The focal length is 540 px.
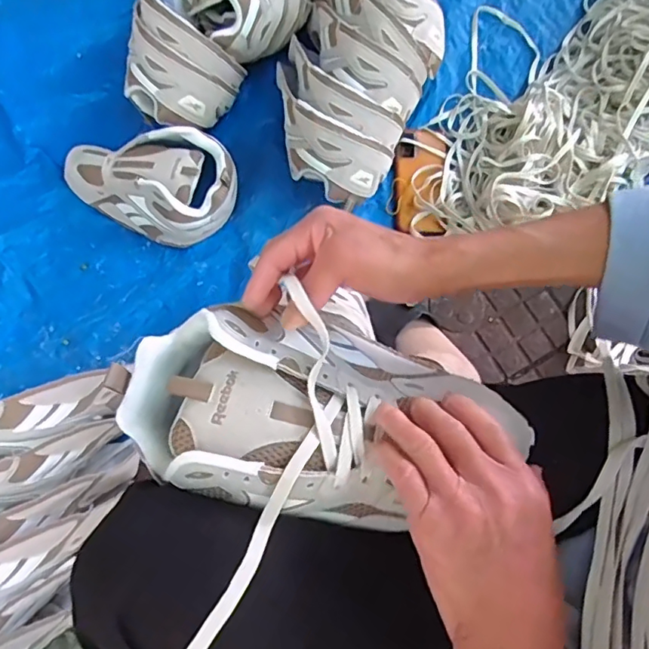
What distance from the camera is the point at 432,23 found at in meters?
0.701

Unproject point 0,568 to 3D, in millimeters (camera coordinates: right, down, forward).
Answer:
(-315, 237, 526)

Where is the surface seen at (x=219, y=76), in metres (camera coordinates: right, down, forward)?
(-0.139, -0.330, 0.720)

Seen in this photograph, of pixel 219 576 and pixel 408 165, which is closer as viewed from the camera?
pixel 219 576

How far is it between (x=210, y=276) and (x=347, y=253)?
46.5 centimetres

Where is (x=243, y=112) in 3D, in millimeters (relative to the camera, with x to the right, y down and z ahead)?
(-121, -315, 804)

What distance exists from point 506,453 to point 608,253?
5.46 inches

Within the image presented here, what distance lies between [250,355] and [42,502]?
378mm

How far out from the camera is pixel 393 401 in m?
0.339

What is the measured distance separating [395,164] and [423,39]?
6.41 inches

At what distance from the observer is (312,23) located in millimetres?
791

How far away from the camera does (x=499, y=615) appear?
24.6cm

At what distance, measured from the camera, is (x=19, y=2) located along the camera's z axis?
0.843 m

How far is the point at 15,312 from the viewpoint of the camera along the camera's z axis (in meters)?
0.728

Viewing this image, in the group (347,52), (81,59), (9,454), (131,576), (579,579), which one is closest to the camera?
(131,576)

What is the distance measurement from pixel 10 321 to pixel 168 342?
0.479m

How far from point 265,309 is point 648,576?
27.1 cm

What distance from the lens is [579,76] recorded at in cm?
79.1

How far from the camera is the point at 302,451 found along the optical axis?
31.1cm

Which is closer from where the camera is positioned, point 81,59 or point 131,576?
point 131,576

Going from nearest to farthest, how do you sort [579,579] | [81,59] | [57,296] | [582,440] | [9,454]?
1. [579,579]
2. [582,440]
3. [9,454]
4. [57,296]
5. [81,59]

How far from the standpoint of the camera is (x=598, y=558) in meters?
0.325

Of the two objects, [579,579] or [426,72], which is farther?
[426,72]
